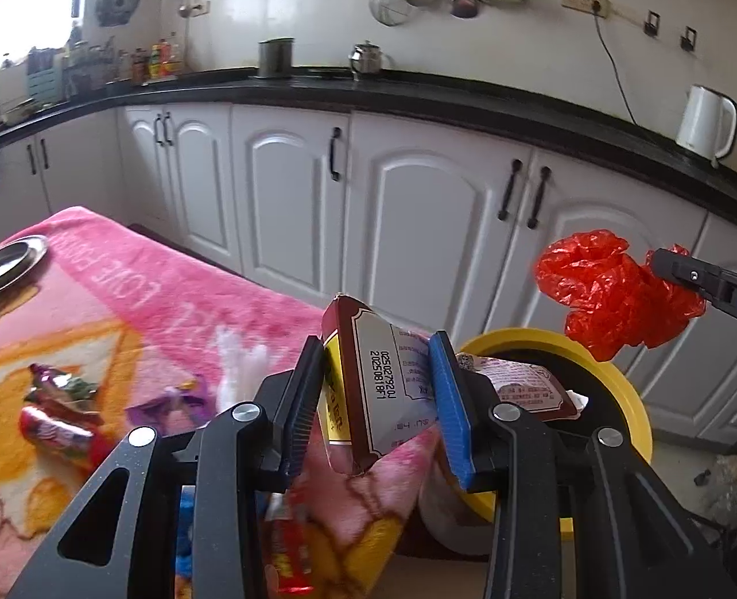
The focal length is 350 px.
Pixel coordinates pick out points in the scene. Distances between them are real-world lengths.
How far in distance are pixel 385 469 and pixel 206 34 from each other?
2031 millimetres

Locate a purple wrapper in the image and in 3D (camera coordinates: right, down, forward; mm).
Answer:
[171,403], at (-139, 77, 216)

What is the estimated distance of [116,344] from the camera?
289 mm

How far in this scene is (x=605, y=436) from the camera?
6.5 cm

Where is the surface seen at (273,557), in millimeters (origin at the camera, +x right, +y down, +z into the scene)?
(-54, 151, 160)

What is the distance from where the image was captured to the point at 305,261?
0.992 m

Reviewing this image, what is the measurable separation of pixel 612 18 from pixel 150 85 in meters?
1.682

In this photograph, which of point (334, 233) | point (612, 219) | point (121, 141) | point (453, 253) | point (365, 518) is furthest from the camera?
point (121, 141)

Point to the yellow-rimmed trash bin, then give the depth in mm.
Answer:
[631, 403], 331 mm

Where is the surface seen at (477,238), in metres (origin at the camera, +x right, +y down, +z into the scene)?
(0.229, -0.126, 0.711)

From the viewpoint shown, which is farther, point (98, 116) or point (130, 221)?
point (130, 221)

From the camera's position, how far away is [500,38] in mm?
855

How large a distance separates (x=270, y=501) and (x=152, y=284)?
12.08 inches

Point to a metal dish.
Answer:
(5,265)

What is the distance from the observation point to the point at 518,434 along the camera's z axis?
0.070 m

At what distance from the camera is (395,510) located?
8.20 inches

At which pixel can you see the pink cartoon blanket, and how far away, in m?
(85, 310), 0.316 m

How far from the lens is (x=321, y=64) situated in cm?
118.2

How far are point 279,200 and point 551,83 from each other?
0.934 metres

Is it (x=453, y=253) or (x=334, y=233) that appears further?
(x=334, y=233)

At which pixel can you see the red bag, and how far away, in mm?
[608,293], 141 mm

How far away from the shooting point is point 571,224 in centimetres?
59.4

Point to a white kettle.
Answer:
(705,121)
